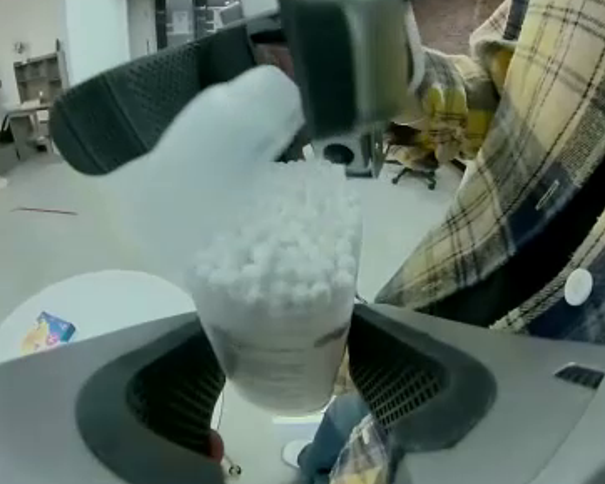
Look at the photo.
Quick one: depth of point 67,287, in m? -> ~0.434m
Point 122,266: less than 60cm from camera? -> No
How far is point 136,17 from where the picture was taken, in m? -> ~2.789m
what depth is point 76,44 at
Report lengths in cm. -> ~172.3cm
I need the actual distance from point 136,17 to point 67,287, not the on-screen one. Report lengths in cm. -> ~522.4cm
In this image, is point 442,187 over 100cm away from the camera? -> Yes
